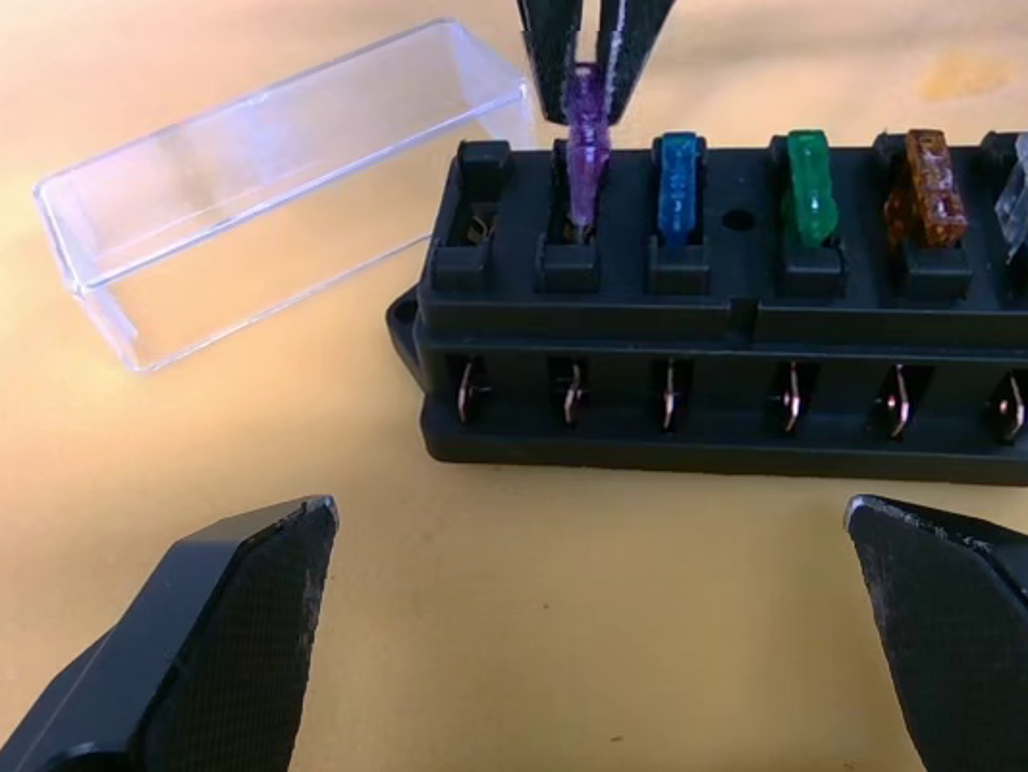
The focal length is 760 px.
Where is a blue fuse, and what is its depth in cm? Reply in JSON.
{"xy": [679, 145], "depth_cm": 10.7}
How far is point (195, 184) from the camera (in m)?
0.17
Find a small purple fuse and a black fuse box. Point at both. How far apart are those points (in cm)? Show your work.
Small purple fuse: at (585, 87), depth: about 9.8 cm
Black fuse box: at (739, 348), depth: about 10.4 cm
Offset across the image: about 4.0 cm
Depth offset = 10.4 - 9.8 = 0.6 cm
Total distance = sqrt(offset across the image^2 + depth offset^2) = sqrt(4.0^2 + 0.6^2) = 4.0 cm
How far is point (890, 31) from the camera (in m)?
0.18
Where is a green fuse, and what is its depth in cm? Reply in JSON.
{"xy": [812, 213], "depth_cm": 9.8}
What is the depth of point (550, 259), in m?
0.10
